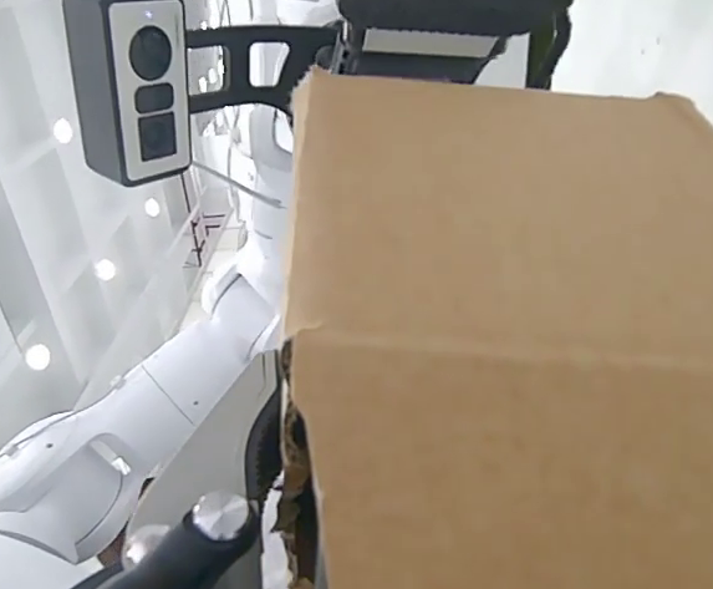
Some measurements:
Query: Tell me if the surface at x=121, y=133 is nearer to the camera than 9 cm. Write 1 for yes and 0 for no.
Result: 0
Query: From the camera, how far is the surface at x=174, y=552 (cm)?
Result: approx. 7.3 cm
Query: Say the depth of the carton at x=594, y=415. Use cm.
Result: approx. 6.3 cm
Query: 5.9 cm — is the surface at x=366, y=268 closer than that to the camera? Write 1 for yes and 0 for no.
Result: 0
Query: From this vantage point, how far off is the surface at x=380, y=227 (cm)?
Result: approx. 8.2 cm
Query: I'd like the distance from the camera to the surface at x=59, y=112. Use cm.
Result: approx. 541.1 cm
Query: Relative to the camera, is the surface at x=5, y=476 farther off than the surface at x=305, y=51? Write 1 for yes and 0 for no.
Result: 1
